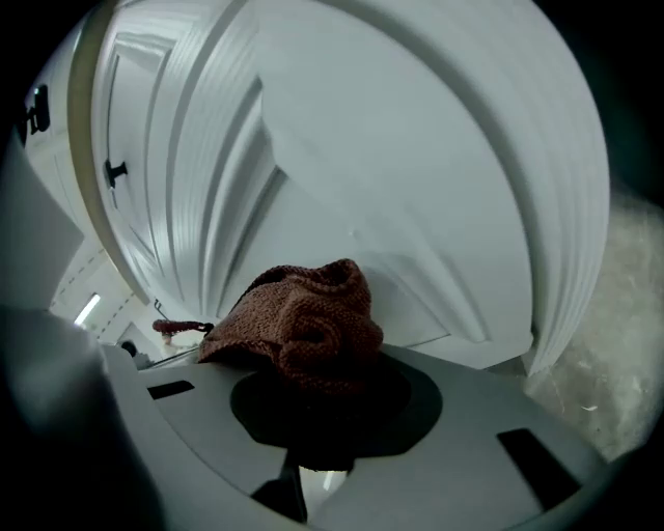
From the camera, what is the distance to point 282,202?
1.89 inches

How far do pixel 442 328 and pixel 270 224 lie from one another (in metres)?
0.107

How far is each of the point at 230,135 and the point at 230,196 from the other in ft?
0.067

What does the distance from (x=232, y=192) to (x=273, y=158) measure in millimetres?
20

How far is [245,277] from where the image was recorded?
81 millimetres

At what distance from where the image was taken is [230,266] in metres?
0.076

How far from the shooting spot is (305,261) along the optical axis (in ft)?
0.273

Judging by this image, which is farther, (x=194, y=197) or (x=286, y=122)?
(x=194, y=197)

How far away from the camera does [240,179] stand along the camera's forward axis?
4.3 centimetres

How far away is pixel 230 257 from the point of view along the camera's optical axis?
71mm

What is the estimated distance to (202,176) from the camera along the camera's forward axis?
1.75 inches

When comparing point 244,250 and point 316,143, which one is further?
point 244,250

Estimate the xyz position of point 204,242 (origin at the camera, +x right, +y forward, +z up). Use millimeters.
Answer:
(-66, 66, 11)

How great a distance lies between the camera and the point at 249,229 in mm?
58

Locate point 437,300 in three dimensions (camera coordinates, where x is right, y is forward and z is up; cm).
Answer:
(4.9, 6.6, -1.8)

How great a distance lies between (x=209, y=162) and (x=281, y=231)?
0.037 m

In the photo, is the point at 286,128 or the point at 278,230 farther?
the point at 278,230
